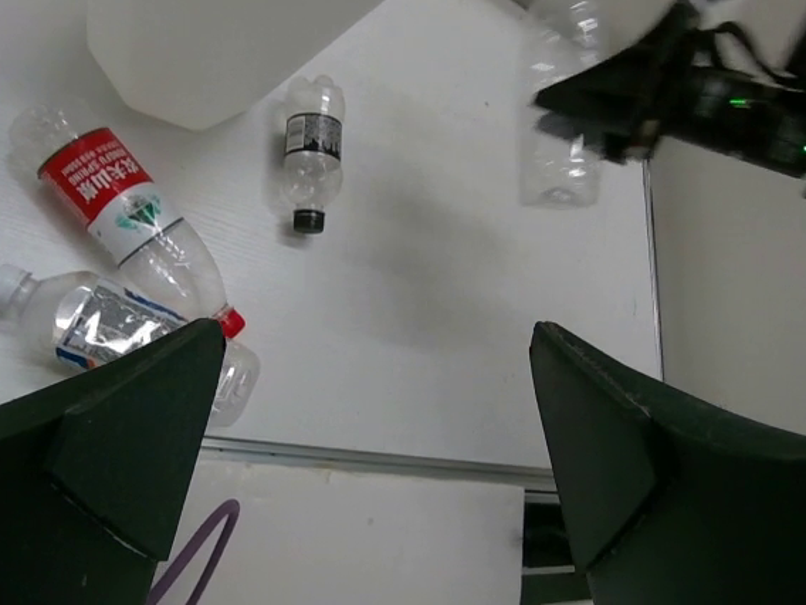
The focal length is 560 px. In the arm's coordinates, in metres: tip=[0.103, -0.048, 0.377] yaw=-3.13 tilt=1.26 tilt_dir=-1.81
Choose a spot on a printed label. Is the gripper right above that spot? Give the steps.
Printed label: pixel (314, 132)
Spot straight below the gripper: (106, 400)
Offset right in the picture ≈ 0.138 m
Offset up in the picture ≈ 0.255 m
Picture right, in the arm's axes = (cos(yaw), sin(yaw)) = (cos(-3.13), sin(-3.13)) = (-1.000, -0.012)
Picture up, in the arm's axes = (-sin(yaw), cos(yaw)) = (0.012, -1.000)
Move = offset right × picture right + offset up × picture up = 0.138 × (-1.000, -0.012) + 0.255 × (0.012, -1.000) = (-0.135, -0.257) m
New position = tip + move = (0.103, -0.048) + (-0.135, -0.257) = (-0.032, -0.305) m
Distance to move = √((-0.135)² + (-0.257)²) = 0.290 m
Lined up (within 0.02 m)? 0.290 ≥ 0.02, so no
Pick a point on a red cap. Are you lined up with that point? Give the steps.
Red cap: pixel (236, 327)
Spot straight below the gripper: (106, 400)
Offset right in the picture ≈ 0.085 m
Offset up in the picture ≈ 0.062 m
Picture right, in the arm's axes = (cos(yaw), sin(yaw)) = (cos(-3.13), sin(-3.13)) = (-1.000, -0.012)
Picture up, in the arm's axes = (-sin(yaw), cos(yaw)) = (0.012, -1.000)
Move = offset right × picture right + offset up × picture up = 0.085 × (-1.000, -0.012) + 0.062 × (0.012, -1.000) = (-0.084, -0.063) m
New position = tip + move = (0.103, -0.048) + (-0.084, -0.063) = (0.019, -0.111) m
Distance to move = √((-0.084)² + (-0.063)²) = 0.105 m
Lined up (within 0.02 m)? 0.105 ≥ 0.02, so no
